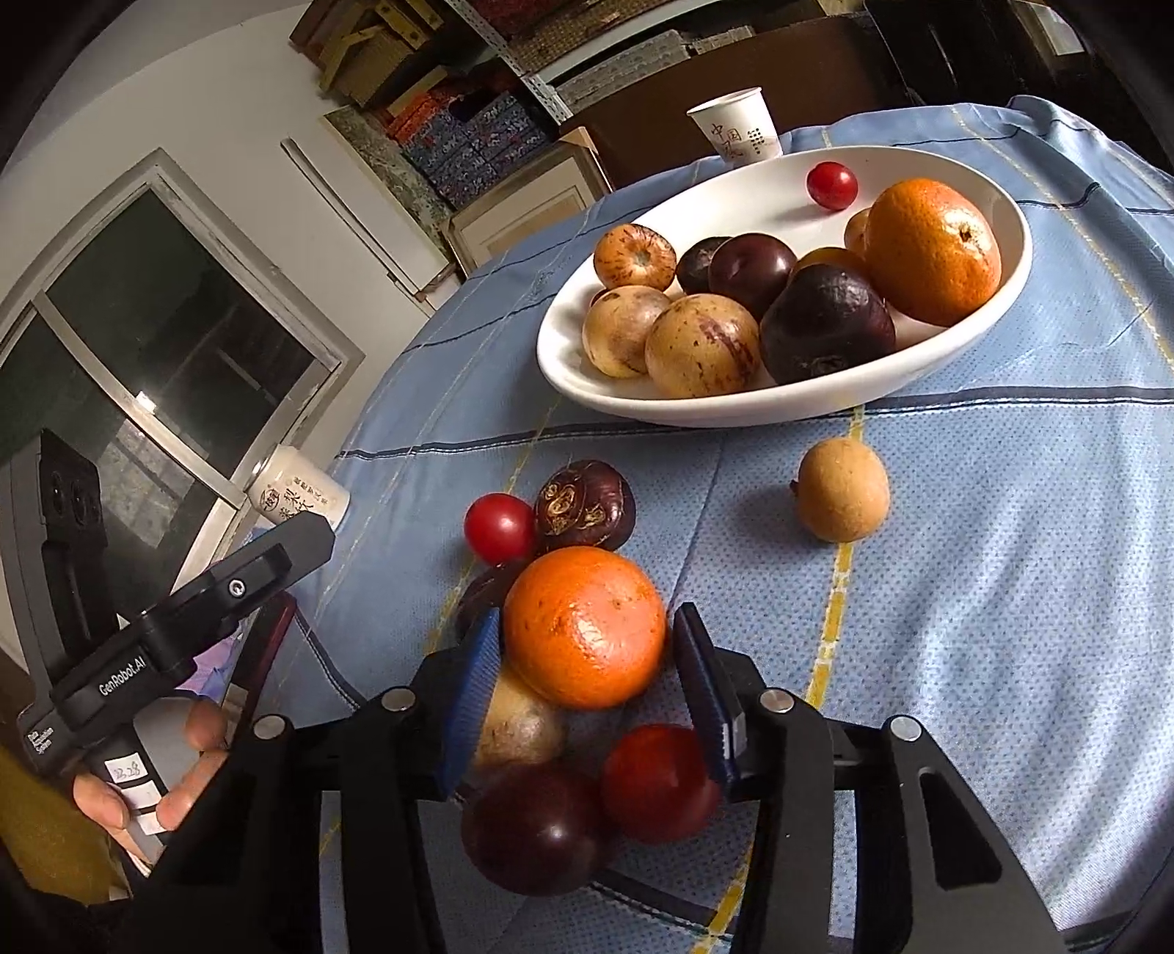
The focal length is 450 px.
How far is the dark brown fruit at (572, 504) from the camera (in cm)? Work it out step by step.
True size ≈ 3.7 cm
Edges: (534, 505), (634, 504)
Size in pixels = √((634 - 534)² + (505 - 504)²) = 100 px
Distance = focal length · true size / size in pixels = 450 · 3.7 / 100 = 16.6 cm
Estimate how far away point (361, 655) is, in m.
0.219
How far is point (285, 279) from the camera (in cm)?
103.2
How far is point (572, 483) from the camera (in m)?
0.160
